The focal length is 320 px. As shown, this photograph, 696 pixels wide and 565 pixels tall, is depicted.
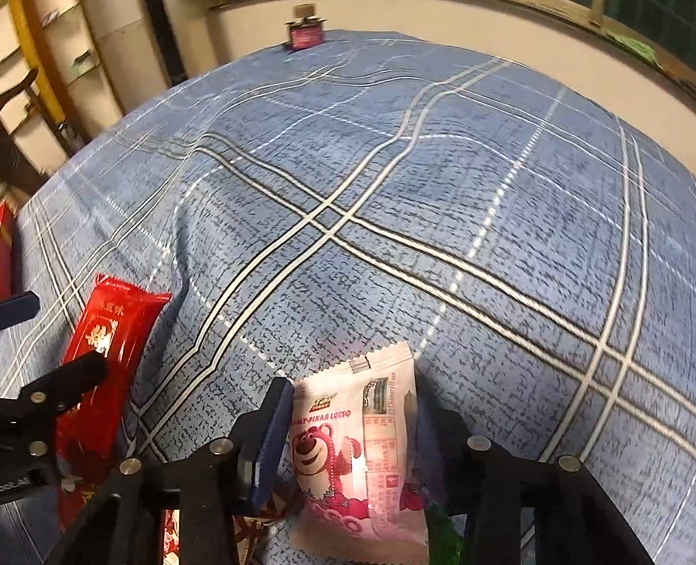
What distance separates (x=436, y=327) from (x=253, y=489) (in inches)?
3.49

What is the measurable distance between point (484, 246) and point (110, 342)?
0.186 meters

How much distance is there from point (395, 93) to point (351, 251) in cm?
15.4

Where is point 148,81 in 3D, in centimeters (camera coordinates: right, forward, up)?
(-126.9, 143.6, 132.1)

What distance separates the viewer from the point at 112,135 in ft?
1.036

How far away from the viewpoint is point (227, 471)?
0.065 m

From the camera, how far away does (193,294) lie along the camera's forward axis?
0.145 meters

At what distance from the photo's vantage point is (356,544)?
0.248 ft

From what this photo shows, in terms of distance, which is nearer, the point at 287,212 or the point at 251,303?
the point at 251,303

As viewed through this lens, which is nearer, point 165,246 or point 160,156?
point 165,246

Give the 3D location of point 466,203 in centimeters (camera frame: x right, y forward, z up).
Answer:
(5.5, 13.9, 3.8)

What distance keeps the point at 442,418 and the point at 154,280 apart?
15.9 cm

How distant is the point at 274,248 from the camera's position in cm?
15.4

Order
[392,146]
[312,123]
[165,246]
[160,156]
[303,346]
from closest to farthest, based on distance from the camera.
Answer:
[303,346]
[165,246]
[392,146]
[312,123]
[160,156]

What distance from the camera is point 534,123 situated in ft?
0.572

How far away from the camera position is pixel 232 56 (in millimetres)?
1547

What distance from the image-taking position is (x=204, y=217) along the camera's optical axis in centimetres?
16.1

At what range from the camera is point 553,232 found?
0.120m

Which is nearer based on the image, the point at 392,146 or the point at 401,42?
the point at 392,146

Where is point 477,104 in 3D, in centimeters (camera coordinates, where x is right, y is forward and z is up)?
(9.2, 18.9, 12.9)

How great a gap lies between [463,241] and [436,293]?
2.6 centimetres

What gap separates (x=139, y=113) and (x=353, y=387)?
47.9 centimetres

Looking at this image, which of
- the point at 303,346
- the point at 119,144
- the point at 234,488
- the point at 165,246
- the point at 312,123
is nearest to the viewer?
the point at 234,488
